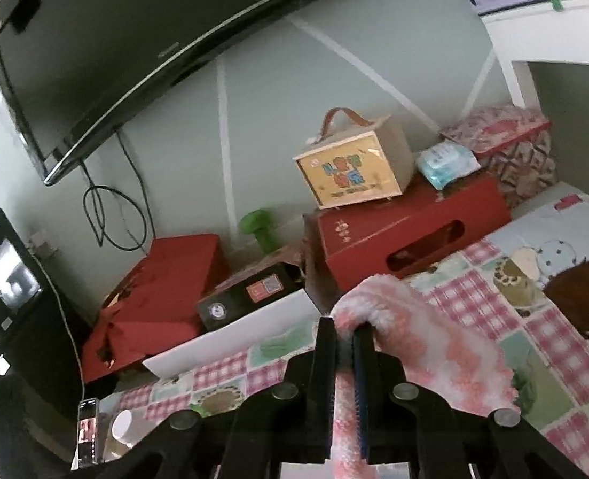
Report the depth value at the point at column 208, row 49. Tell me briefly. Estimated at 508 mm.
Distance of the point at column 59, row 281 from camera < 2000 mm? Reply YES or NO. YES
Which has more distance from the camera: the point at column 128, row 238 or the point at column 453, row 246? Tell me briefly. Looks like the point at column 128, row 238.
